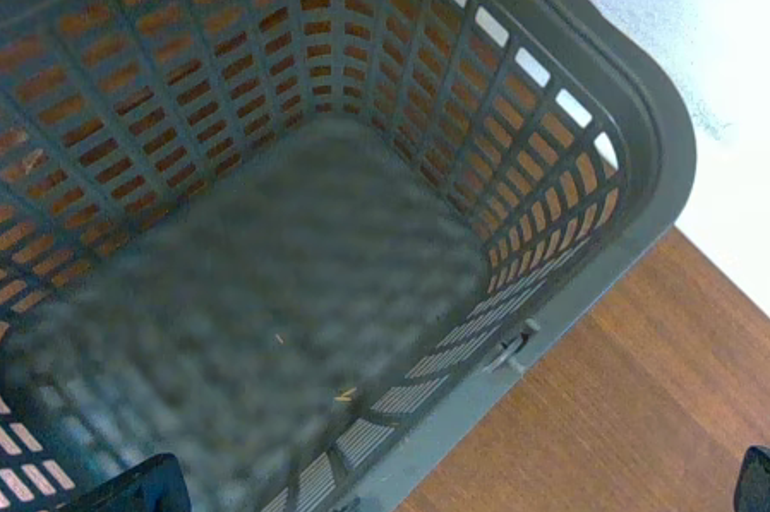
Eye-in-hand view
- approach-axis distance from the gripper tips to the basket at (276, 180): 16.1 in
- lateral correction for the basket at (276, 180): Left
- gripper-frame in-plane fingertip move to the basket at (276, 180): Left 6.6 in, down 2.4 in
